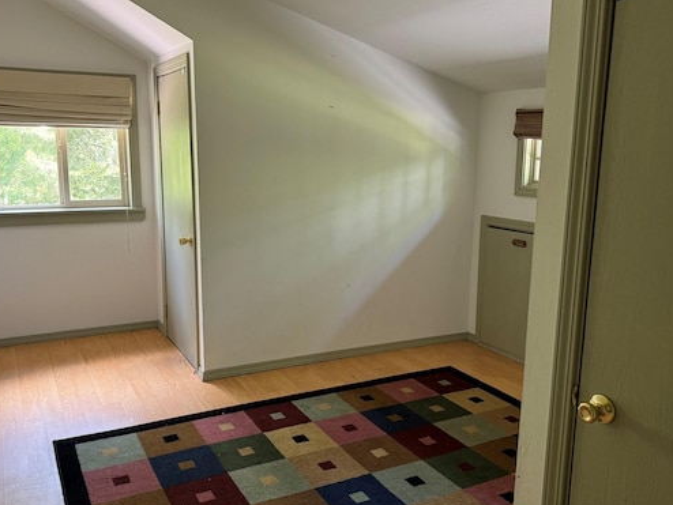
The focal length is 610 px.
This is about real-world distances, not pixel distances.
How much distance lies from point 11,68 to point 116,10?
1.00 m

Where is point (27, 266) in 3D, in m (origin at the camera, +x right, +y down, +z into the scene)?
(-2.18, 0.10, 4.19)

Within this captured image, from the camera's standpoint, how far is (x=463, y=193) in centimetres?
443

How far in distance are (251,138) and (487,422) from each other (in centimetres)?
208

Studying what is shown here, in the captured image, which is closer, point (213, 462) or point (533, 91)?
point (213, 462)

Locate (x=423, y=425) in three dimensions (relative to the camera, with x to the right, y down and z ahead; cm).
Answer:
(45, 91, 322)

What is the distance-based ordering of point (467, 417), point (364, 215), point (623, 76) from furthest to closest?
1. point (364, 215)
2. point (467, 417)
3. point (623, 76)

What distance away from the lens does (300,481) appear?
2.65 m

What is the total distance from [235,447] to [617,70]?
236 cm

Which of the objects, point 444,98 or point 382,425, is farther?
point 444,98

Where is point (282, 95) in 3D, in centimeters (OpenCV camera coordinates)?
(-33, -94, 363)

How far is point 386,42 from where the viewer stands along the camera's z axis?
3.71 metres

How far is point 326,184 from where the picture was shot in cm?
387

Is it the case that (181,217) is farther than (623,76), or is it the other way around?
(181,217)

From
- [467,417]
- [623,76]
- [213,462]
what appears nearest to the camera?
[623,76]

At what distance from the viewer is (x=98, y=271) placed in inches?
175

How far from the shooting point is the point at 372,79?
153 inches

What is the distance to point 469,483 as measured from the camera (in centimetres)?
269

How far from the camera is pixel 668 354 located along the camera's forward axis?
1.27 meters

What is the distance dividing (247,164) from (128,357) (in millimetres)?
1608

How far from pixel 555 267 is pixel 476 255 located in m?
3.05

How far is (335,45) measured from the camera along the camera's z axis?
3.73m

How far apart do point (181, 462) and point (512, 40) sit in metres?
2.65
